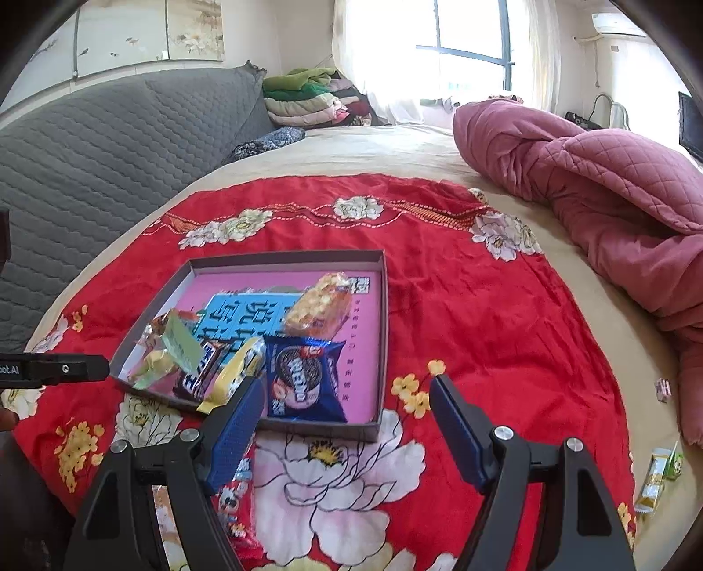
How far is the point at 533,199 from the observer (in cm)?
52.4

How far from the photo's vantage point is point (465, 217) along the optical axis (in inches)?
16.68

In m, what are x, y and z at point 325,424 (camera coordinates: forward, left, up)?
(0.172, 0.016, -0.080)

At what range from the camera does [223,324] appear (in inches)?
11.74

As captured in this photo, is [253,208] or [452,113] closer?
[253,208]

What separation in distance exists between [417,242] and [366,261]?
90 mm

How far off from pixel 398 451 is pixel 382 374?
0.207ft

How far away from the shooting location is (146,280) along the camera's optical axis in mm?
369

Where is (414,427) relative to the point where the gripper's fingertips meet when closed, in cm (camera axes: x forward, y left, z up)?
(6.5, -5.1, -5.9)

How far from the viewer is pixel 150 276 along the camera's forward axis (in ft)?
1.24

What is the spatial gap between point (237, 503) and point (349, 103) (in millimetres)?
2410

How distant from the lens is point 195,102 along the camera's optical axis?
0.82 metres

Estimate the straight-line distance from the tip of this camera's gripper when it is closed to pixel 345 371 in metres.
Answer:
0.11

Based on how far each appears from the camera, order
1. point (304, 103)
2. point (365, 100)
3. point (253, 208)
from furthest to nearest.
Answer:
point (365, 100)
point (304, 103)
point (253, 208)

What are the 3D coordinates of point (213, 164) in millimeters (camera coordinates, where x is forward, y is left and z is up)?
(1019, 629, 666)

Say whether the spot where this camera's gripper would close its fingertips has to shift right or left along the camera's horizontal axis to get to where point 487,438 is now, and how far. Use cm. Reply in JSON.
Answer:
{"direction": "right", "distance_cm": 4.4}

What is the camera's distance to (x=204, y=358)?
0.780 feet

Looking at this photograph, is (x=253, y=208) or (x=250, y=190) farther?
(x=250, y=190)

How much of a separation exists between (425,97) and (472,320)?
2797 millimetres

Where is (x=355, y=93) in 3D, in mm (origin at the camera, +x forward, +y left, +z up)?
(1866, -61, 1920)

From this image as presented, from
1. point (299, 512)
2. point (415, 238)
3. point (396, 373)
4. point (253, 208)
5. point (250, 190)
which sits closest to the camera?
point (299, 512)

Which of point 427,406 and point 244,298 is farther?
point 244,298

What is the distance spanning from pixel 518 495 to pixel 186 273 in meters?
0.45

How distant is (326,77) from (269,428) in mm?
2209

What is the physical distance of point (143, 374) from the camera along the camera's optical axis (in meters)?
0.20

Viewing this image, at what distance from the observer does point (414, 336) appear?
0.26 meters

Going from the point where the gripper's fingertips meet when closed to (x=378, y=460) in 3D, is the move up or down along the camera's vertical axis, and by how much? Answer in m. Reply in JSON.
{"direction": "down", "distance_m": 0.078}
